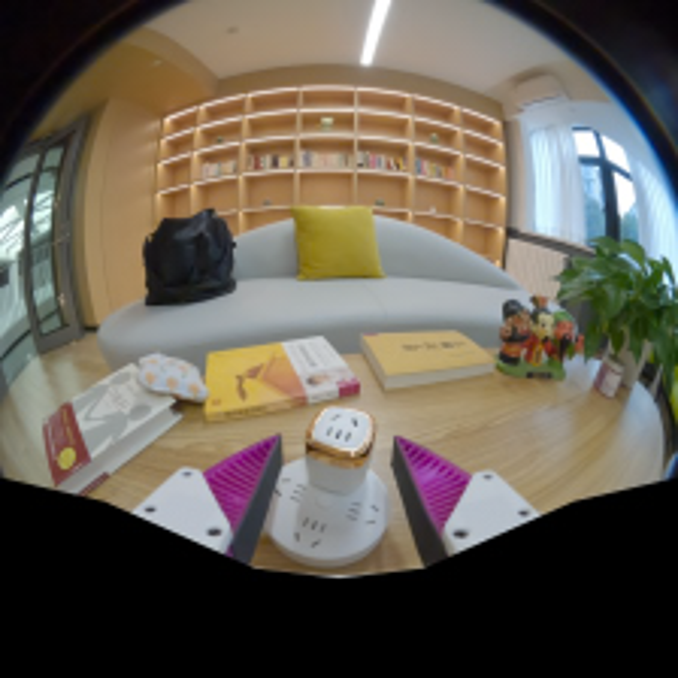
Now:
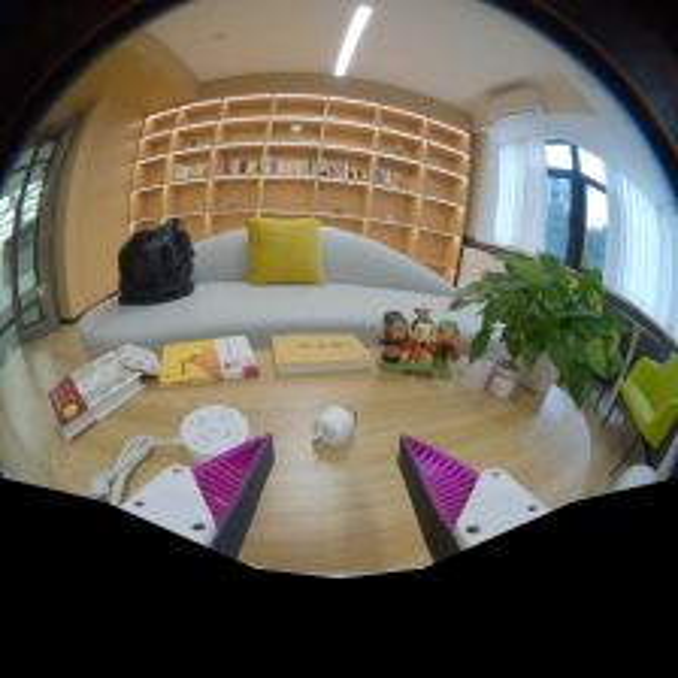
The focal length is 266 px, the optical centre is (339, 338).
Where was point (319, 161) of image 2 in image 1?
[355, 153]
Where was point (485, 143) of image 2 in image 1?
[517, 131]
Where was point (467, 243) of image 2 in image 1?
[511, 234]
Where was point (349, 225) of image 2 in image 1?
[396, 217]
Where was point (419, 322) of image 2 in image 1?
[539, 313]
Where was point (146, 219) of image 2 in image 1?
[175, 216]
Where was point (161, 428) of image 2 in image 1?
hidden
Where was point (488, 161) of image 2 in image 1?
[523, 150]
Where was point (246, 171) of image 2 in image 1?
[279, 165]
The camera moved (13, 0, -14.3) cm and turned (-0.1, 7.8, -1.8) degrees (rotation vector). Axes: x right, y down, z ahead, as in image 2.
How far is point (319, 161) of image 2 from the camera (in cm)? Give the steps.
Match in image 1: (355, 153)
Lens distortion: too large to triangulate
Depth by eye ≈ 225.2 cm
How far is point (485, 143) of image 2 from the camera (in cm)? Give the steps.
Match in image 1: (517, 131)
Lens distortion: too large to triangulate
Depth by eye ≈ 213.9 cm
